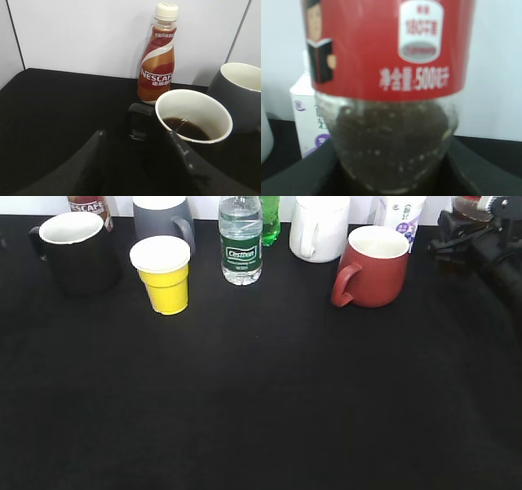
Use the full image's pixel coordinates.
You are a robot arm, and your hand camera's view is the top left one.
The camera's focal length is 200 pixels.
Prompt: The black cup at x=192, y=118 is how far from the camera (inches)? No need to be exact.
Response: 10 inches

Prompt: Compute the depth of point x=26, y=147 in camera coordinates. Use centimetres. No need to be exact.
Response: 26 centimetres

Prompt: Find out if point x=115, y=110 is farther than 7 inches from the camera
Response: Yes

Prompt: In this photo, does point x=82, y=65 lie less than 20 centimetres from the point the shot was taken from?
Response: No

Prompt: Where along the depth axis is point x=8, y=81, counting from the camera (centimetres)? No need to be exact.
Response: 38 centimetres

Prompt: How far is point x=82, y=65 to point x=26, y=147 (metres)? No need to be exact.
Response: 0.19 metres

